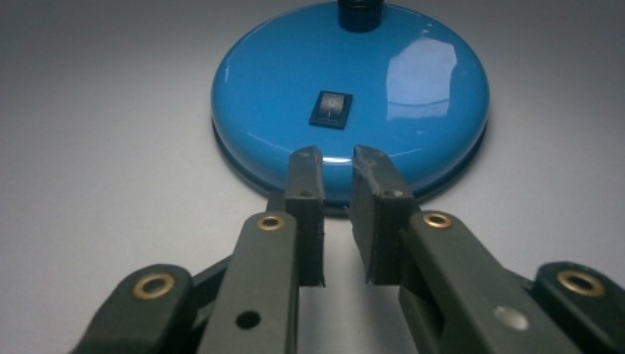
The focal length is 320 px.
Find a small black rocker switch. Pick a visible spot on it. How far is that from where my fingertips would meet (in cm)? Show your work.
Where the fingertips would meet: pixel (337, 195), depth ≈ 11.2 cm
Small black rocker switch: pixel (330, 109), depth ≈ 13.8 cm
Ahead = object depth - fingertip depth = 13.8 - 11.2 = 2.6 cm
Right of the fingertips ≈ -0.1 cm
Down from the fingertips ≈ -3.5 cm
Straight-line distance = √(ahead² + right² + down²) = √(2.6² + (-0.1)² + (-3.5)²) = 4.4 cm
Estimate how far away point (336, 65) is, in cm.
15.9
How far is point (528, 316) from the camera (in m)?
0.046
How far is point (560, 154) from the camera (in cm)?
15.2
